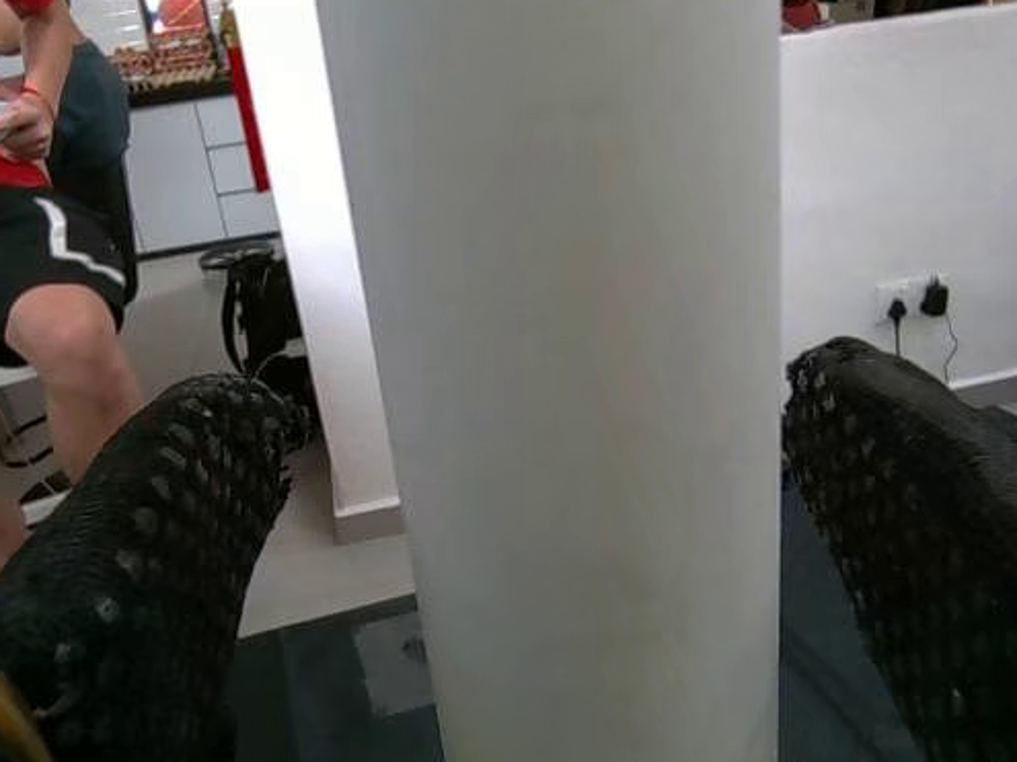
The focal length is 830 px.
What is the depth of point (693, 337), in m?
0.073
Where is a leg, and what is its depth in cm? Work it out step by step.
Position in the image: (60, 325)
Endpoints: (46, 388), (123, 354)
Span in pixels = √((123 - 46)² + (388 - 354)²) = 84 px
Real span ≈ 9.3 cm
Distance = focal length · real span / span in pixels = 830 · 9.3 / 84 = 91.9 cm
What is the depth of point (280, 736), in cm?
32.9
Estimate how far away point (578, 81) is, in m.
0.065
